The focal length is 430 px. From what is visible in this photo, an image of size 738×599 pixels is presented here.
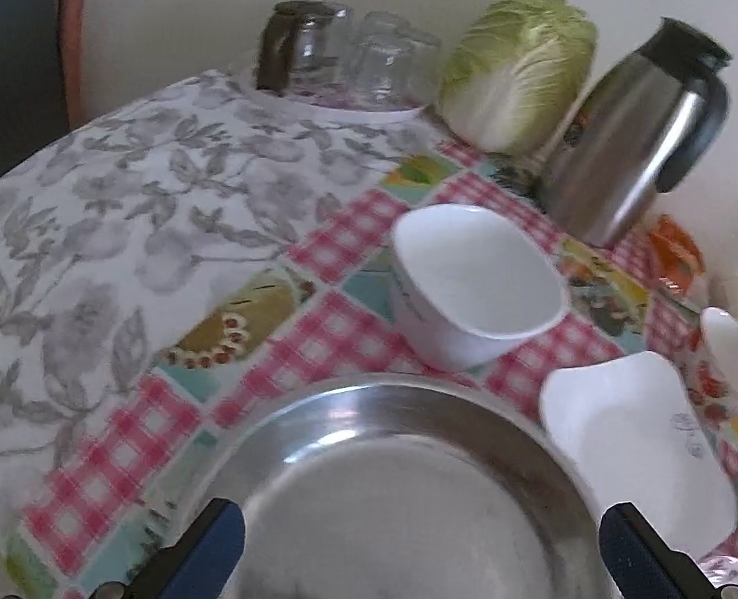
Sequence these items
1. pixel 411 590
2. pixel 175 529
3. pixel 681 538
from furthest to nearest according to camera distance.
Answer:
pixel 681 538
pixel 411 590
pixel 175 529

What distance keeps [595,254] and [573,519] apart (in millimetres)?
311

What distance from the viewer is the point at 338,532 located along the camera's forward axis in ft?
0.639

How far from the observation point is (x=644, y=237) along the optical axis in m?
0.487

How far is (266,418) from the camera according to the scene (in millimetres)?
196

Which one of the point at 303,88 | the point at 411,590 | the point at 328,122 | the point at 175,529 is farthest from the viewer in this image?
the point at 303,88

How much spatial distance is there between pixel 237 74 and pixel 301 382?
0.461 m

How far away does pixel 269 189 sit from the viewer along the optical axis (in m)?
0.357

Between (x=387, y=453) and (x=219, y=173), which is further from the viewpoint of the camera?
(x=219, y=173)

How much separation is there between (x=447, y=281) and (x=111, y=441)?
0.253 metres

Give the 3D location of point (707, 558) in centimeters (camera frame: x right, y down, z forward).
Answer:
(23.4, 17.0, 18.5)

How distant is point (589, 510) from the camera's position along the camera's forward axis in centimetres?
19.7

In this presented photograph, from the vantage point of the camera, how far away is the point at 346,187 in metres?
0.381

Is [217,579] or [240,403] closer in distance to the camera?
[217,579]

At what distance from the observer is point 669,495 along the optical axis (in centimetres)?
23.8

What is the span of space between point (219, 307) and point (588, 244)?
0.381m

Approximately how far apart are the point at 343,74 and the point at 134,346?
396 millimetres

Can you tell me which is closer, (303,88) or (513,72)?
(513,72)

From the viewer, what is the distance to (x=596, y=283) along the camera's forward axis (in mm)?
381

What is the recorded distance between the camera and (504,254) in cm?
29.7

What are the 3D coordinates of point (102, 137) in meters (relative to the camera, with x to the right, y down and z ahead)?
(-0.290, -0.188, 0.377)

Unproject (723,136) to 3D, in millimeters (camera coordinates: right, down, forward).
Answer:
(468, -257, 412)

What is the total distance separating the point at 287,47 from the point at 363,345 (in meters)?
0.372
